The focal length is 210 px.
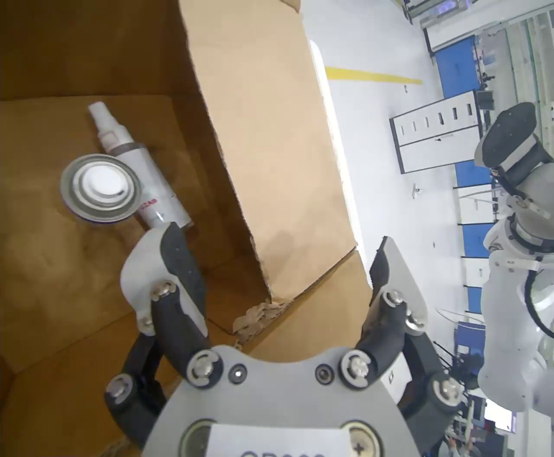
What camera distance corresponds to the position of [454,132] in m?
2.086

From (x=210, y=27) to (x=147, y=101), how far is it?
0.156m

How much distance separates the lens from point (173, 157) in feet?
0.793

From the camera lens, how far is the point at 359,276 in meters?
0.220

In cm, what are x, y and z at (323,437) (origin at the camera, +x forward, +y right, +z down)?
(4.6, 1.0, 4.9)

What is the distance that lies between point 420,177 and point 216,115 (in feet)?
11.704

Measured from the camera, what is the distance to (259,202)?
141 millimetres

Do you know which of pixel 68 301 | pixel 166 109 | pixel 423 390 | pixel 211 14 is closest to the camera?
pixel 423 390

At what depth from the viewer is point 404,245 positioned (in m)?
2.542

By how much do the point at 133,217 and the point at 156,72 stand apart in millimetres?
145

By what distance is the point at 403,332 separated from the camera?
7.2 centimetres

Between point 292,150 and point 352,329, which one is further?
point 352,329

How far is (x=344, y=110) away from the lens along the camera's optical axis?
1821 millimetres

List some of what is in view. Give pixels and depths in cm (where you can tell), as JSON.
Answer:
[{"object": "white spray bottle", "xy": [137, 166]}, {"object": "metal can", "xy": [101, 188], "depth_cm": 12.1}]

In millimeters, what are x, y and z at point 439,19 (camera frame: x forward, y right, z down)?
(3266, 2862, -3798)

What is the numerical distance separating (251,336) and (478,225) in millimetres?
5382

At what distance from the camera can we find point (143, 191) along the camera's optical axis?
0.622 ft

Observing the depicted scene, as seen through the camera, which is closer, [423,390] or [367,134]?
[423,390]
